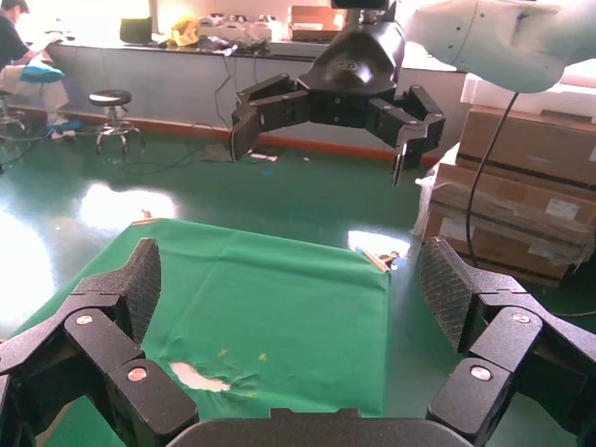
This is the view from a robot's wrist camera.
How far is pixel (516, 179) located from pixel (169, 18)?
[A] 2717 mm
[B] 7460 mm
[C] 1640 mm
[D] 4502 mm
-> A
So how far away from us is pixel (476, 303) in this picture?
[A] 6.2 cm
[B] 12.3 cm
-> B
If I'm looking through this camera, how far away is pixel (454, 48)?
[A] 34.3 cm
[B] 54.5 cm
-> B
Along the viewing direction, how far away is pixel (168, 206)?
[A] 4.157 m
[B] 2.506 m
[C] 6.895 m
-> B
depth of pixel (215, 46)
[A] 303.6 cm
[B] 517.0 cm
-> A
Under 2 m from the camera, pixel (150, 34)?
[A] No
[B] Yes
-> A
